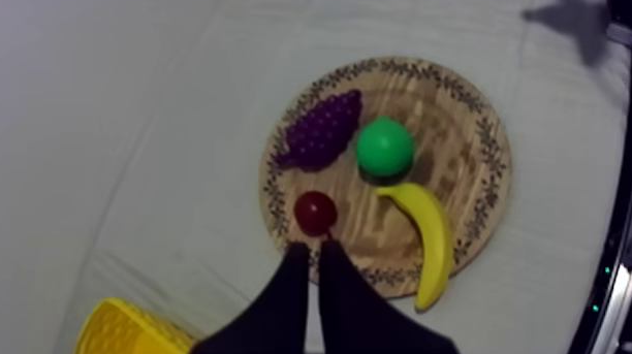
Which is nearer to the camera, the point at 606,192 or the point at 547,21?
the point at 606,192

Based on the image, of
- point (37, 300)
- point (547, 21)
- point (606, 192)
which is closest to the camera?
point (606, 192)

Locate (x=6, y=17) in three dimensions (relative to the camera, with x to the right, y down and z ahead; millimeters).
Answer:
(-452, -238, 420)

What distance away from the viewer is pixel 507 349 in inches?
15.05

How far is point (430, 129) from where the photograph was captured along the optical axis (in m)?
0.507

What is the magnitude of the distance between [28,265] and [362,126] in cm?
60.6

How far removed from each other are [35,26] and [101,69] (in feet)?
0.487

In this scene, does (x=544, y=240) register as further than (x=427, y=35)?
No

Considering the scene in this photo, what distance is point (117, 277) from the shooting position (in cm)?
62.0

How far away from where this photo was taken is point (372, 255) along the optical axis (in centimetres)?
47.6

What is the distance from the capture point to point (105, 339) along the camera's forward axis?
1.594ft

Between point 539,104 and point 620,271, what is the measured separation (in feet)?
0.777

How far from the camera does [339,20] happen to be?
2.055 feet

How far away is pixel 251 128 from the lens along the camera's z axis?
61.3cm

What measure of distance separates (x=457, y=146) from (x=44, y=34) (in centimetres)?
62.1

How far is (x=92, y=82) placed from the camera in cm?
58.2

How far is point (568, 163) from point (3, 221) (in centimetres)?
82.5

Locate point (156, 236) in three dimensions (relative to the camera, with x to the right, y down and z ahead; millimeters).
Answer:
(-261, 98, 613)

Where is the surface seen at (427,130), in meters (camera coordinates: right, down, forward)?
(0.145, -0.061, 0.508)

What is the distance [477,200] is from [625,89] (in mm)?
276

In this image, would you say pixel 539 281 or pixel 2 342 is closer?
pixel 539 281

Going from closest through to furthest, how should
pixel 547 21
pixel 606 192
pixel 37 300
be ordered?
pixel 606 192, pixel 547 21, pixel 37 300

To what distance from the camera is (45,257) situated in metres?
0.579
